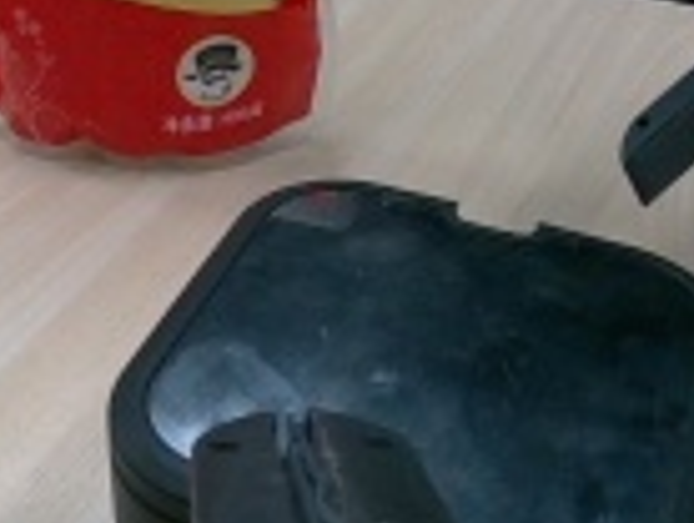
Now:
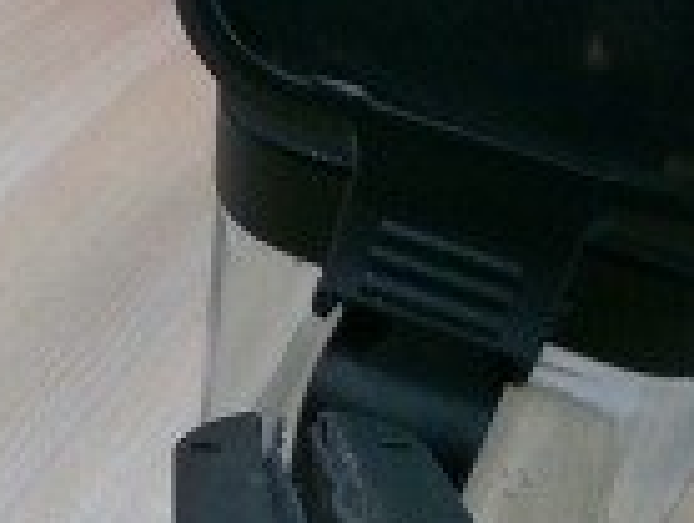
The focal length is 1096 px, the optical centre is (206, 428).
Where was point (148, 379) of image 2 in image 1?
out of view
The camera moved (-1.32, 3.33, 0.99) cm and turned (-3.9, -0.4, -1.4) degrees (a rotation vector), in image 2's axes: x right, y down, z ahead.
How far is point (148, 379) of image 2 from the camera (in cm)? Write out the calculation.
Same point in image 1: out of view, so can't triangulate
Depth ≈ 21.5 cm
